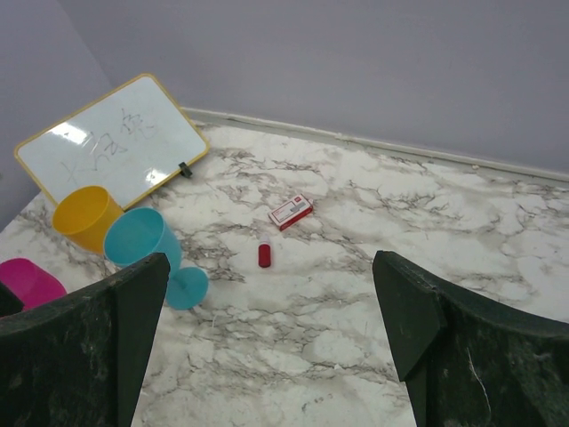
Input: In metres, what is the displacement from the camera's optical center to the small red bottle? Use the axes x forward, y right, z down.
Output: 0.591, -0.035, 0.049
